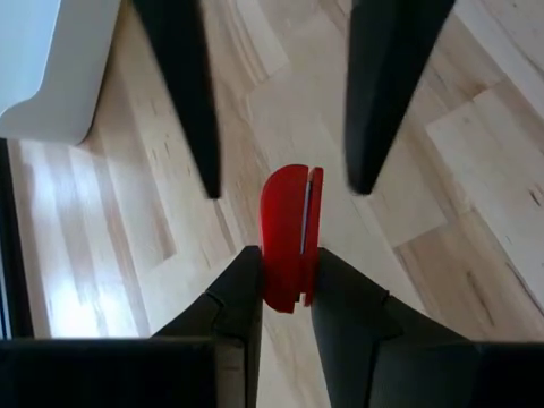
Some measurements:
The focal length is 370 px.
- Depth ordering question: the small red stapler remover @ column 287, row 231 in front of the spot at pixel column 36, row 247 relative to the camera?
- yes
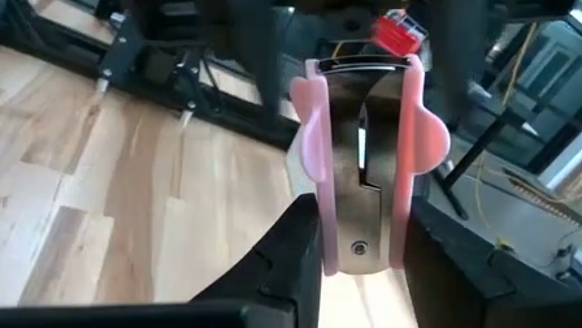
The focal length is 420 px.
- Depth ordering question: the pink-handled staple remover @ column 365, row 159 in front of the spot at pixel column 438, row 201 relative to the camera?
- yes
